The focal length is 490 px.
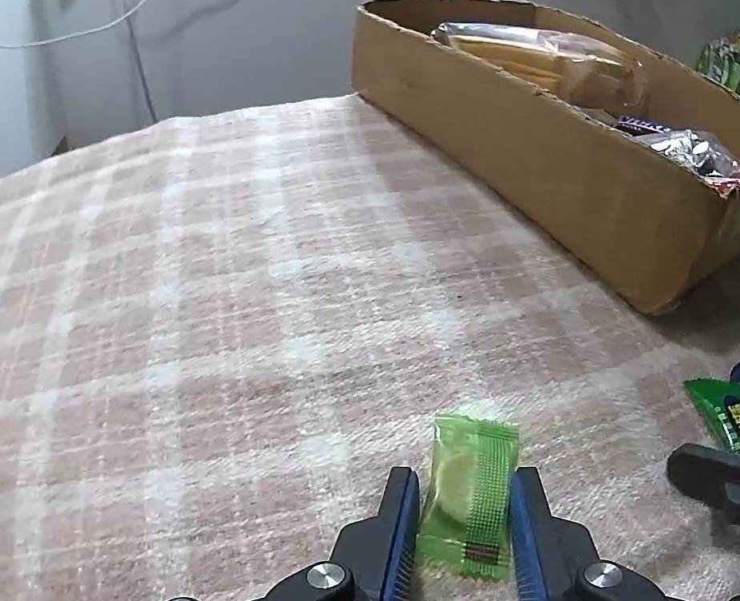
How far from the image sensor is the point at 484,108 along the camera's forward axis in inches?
7.68

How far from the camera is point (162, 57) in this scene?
1.879 feet

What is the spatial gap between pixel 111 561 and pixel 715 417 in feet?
0.615

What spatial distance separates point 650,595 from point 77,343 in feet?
0.608

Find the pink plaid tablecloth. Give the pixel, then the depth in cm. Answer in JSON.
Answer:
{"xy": [153, 321], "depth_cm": 16.5}

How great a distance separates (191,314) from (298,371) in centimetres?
4.8

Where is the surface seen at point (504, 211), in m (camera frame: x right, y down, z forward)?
(0.059, -0.041, 0.212)

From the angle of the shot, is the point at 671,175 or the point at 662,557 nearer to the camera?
the point at 662,557

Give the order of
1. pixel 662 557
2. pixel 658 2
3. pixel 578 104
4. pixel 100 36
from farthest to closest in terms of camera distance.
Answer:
pixel 658 2
pixel 100 36
pixel 578 104
pixel 662 557

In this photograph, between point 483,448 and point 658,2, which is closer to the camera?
point 483,448

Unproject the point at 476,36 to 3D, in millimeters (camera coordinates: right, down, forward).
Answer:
(58, -164, 266)

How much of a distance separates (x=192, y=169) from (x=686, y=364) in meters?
0.241

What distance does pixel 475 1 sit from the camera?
0.305 metres

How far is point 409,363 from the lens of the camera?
0.152 m

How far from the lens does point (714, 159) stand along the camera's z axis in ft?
0.471

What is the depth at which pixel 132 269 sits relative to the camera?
18.5 centimetres

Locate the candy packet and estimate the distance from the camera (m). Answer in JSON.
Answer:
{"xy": [732, 421], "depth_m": 0.125}

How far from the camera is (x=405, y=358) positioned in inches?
6.01

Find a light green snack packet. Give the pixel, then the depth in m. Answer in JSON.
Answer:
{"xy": [468, 496], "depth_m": 0.111}

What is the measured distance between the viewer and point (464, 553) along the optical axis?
0.341 ft
